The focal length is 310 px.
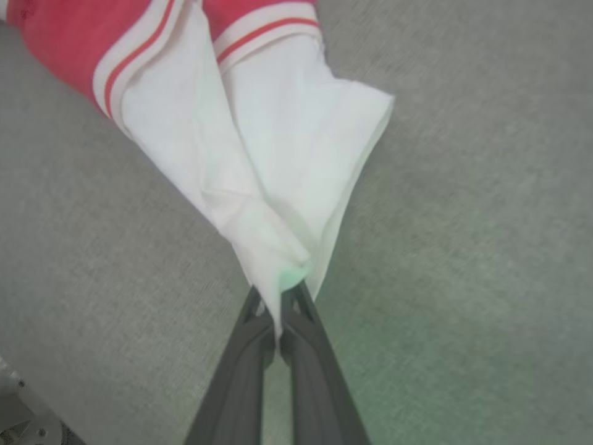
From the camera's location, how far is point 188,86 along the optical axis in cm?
12.9

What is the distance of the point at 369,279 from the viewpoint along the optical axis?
0.161 metres

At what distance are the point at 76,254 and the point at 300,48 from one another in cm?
15.9

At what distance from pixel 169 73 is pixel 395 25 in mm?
131

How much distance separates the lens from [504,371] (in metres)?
0.157

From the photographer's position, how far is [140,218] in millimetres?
159

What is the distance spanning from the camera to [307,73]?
5.59 inches

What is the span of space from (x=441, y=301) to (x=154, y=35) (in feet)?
0.619

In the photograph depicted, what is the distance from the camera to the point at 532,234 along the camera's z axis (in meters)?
0.164

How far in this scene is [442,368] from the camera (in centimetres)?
15.5

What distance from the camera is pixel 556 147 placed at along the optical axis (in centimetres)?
16.3

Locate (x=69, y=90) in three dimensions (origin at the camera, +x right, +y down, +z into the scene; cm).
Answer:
(-13.9, -8.1, 17.1)

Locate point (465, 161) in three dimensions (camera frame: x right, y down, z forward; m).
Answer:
(0.090, -0.033, 0.169)

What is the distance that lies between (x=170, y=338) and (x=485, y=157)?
190 millimetres

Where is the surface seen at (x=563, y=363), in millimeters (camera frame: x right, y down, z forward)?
(135, 71, 158)

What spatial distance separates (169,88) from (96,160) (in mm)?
72

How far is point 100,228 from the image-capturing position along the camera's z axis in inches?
6.19

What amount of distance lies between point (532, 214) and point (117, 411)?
0.236m
